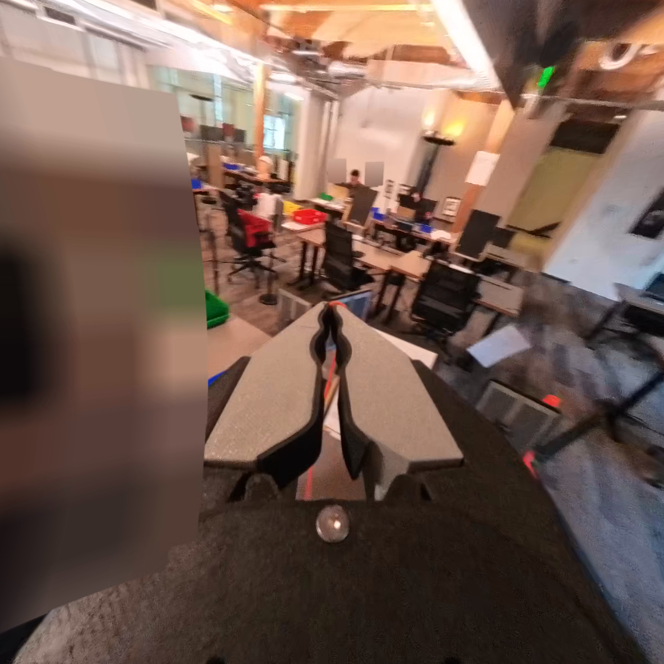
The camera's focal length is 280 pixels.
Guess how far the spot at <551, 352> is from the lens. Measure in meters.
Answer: 3.53 meters
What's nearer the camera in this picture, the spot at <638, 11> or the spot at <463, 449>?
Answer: the spot at <463, 449>
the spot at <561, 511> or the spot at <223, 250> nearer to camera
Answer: the spot at <561, 511>
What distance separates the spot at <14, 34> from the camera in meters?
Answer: 4.07 meters
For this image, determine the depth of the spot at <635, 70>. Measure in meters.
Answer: 3.99 meters
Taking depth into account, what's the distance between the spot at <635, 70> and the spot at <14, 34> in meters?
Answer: 9.01 meters
